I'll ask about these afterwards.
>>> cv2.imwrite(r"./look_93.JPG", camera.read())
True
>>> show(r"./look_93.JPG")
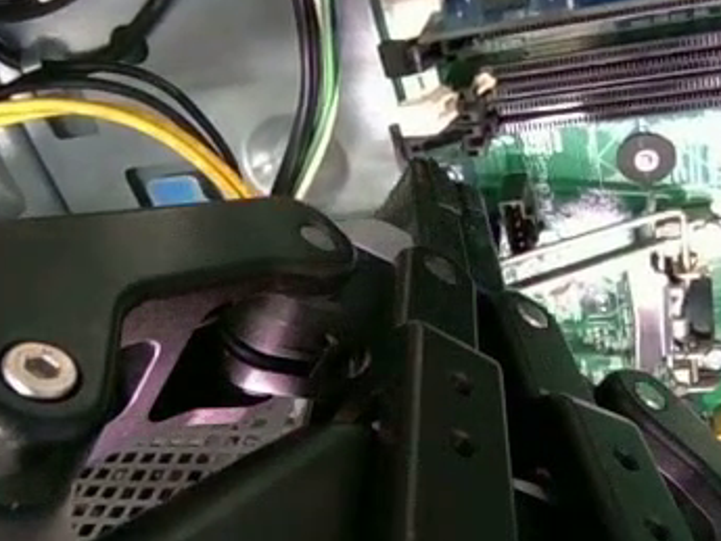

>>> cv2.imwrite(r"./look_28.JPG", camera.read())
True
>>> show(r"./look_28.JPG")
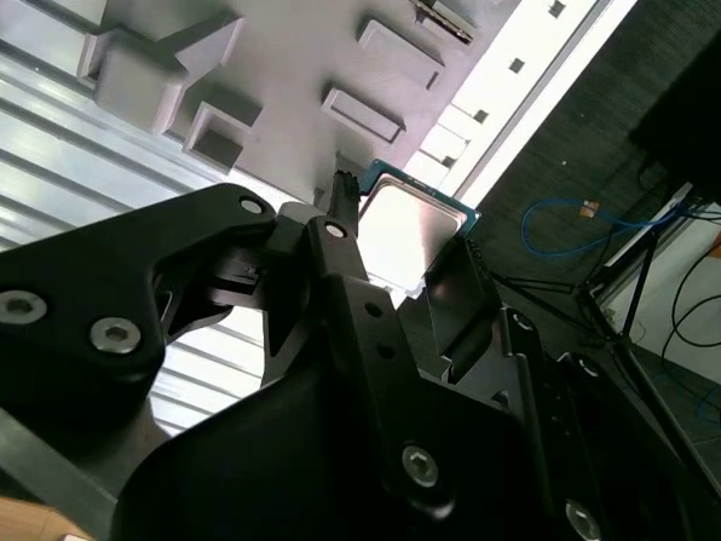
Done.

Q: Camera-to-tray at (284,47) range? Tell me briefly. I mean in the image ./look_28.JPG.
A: Maybe 307 millimetres.
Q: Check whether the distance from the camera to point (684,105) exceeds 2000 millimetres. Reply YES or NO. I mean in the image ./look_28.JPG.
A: NO.
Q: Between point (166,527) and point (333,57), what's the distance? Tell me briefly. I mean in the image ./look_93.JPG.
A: roughly 123 millimetres
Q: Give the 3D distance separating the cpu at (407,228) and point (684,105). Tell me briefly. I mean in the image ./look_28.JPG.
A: roughly 1287 millimetres
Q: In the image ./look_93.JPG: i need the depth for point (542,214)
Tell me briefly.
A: Roughly 188 millimetres.
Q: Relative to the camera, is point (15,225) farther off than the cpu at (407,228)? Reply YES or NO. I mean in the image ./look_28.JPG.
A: YES.
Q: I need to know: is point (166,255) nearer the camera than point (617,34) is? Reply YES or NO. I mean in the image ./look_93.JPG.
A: YES.
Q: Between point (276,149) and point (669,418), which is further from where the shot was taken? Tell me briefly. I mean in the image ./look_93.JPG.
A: Point (276,149), by depth.
